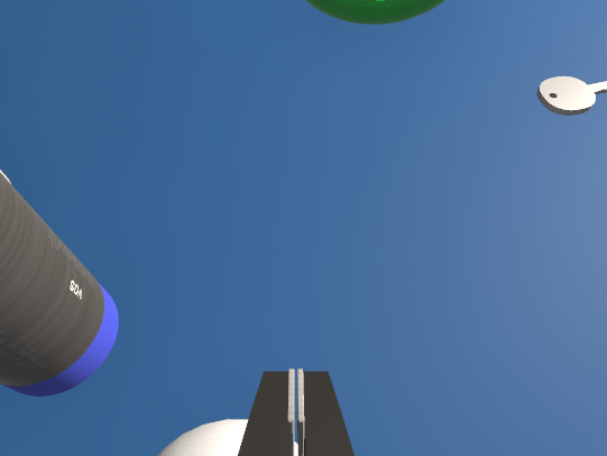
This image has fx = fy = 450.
From the viewpoint of this shot, is pixel (x=274, y=352) under 30 cm away? Return JSON. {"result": true}
What's the depth of pixel (x=432, y=213) in this frame? Report lengths in cm. Return JSON. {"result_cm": 21.2}
Let me know the depth of the key seen at (x=577, y=93). Report lengths in cm. Return JSON. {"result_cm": 24.8}
